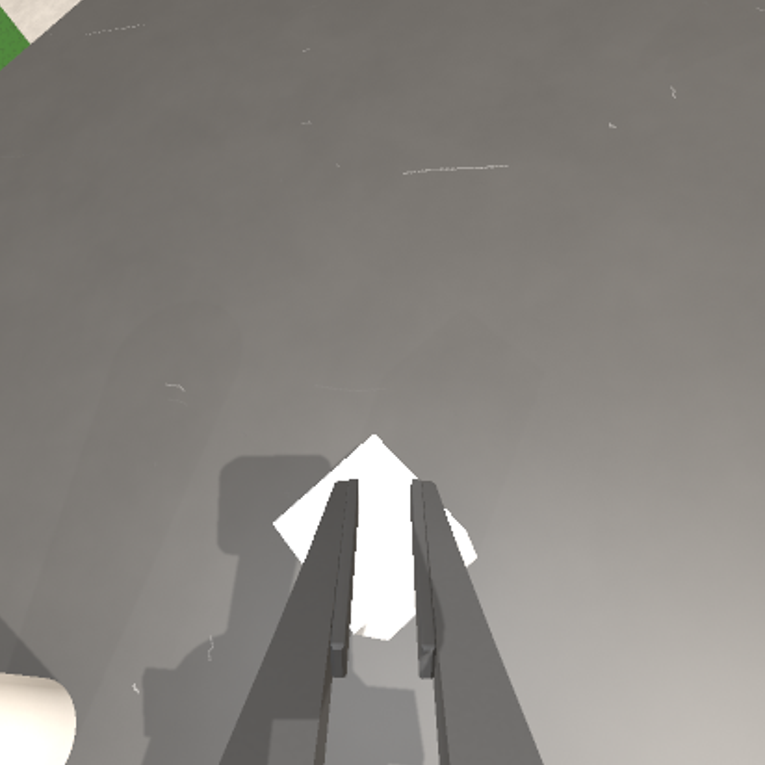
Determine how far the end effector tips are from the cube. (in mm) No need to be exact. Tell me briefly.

Around 97 mm to the cube.

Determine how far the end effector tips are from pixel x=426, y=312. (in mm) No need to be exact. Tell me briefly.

Around 198 mm to pixel x=426, y=312.

